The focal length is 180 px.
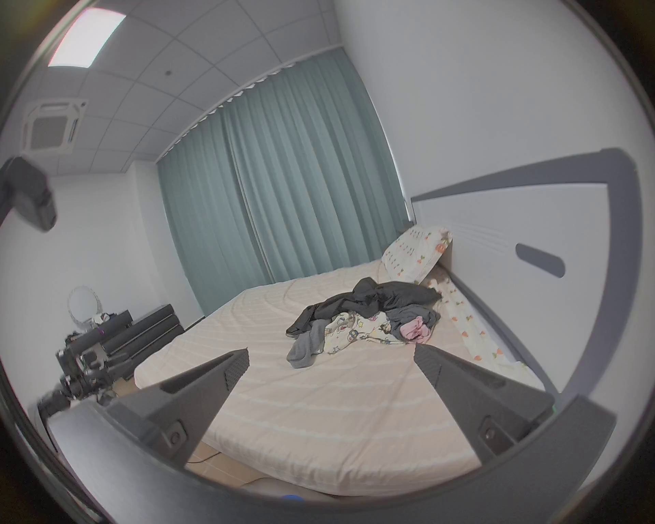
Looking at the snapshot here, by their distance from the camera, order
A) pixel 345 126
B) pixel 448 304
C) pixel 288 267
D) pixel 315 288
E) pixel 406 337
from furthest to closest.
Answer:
pixel 288 267 > pixel 345 126 > pixel 315 288 > pixel 448 304 > pixel 406 337

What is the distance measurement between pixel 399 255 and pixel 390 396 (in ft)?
2.805

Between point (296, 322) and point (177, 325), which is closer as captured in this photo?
point (296, 322)

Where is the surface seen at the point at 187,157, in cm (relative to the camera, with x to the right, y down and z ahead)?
(-206.4, -154.3, 193.5)

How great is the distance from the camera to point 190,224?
2.189 metres

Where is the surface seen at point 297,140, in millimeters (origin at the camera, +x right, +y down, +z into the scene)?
(-320, -1320, 1673)

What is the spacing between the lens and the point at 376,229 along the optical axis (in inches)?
71.83

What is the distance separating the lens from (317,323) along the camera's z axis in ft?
2.209

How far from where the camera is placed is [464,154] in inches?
16.93

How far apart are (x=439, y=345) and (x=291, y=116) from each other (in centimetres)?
232.8

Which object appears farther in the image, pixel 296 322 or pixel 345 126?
pixel 345 126

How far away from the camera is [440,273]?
34.67 inches

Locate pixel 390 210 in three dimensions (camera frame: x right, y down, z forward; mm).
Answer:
(664, -537, 1746)

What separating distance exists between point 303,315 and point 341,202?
1381 mm

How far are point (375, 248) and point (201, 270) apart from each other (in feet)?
8.241

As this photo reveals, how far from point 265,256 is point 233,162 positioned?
1.257 metres

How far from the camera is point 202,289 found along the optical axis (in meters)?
2.439

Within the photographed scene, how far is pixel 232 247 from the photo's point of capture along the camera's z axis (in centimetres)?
213.6

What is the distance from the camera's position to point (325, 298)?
111.0 cm

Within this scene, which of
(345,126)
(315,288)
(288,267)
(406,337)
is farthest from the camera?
(288,267)

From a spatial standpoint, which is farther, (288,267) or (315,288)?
(288,267)

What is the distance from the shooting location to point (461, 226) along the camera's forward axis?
0.575m

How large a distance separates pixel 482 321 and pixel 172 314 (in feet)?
10.938
